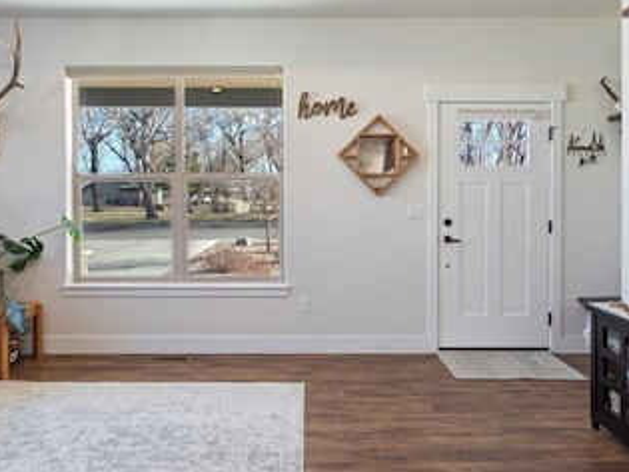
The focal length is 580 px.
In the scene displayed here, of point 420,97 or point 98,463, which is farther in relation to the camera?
point 420,97

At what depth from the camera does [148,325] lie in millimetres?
4673

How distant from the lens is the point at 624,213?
3.35 metres

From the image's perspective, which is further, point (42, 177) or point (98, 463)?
point (42, 177)

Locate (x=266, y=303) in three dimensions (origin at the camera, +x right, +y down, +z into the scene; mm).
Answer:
(-389, 526, 4676)

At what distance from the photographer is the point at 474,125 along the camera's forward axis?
4.58 metres

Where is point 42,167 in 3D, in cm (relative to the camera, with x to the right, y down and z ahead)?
(-217, -56, 458)

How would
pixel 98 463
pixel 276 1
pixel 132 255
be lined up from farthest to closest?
pixel 132 255, pixel 276 1, pixel 98 463

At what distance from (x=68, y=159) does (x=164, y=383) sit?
78.6 inches

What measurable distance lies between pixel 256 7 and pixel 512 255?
2.76m

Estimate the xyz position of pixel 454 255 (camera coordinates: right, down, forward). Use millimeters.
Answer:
(1114, 140, 4640)

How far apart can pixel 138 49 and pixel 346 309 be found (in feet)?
8.70

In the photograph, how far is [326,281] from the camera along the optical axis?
4661 mm

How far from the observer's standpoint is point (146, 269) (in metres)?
4.80

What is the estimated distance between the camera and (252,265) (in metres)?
4.82

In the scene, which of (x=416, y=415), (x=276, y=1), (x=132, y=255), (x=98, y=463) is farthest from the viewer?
(x=132, y=255)

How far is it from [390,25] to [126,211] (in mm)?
2629

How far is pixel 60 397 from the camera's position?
144 inches

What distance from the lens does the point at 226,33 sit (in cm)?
450

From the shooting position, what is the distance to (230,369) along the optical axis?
4.27 m

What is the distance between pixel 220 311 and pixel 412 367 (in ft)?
5.11

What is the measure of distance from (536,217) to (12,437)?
152 inches
